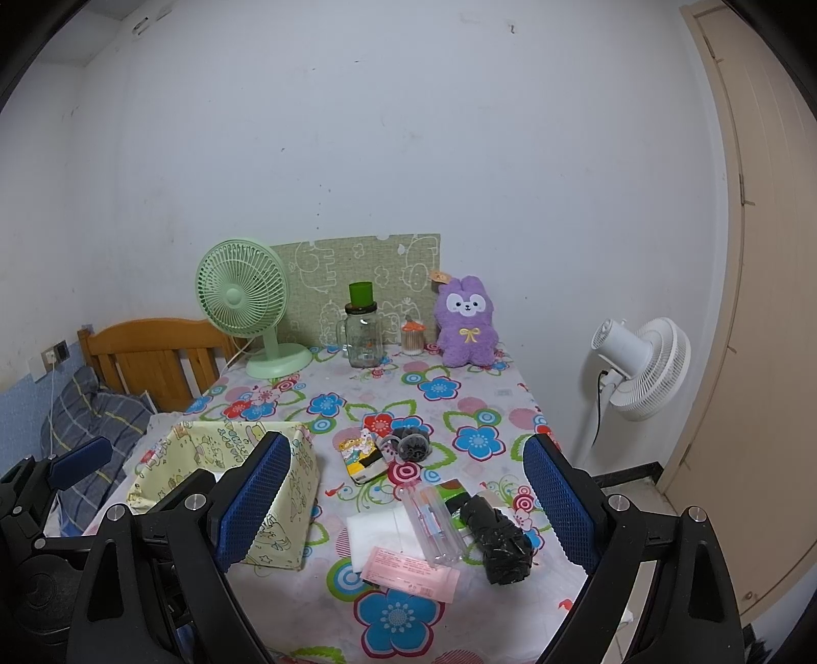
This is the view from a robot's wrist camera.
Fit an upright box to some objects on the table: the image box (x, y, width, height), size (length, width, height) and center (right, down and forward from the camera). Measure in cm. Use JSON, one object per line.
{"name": "pink packet", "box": [361, 547, 99, 56], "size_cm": [9.2, 3.3, 2.0], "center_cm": [0.3, 23.9, 23.9]}
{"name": "white tissue", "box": [346, 503, 79, 70], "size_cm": [7.3, 6.2, 2.6], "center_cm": [-2.8, 22.2, 28.2]}
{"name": "small yellow box", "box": [339, 433, 49, 52], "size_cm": [6.8, 4.8, 3.5], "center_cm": [-6.5, 17.5, 40.3]}

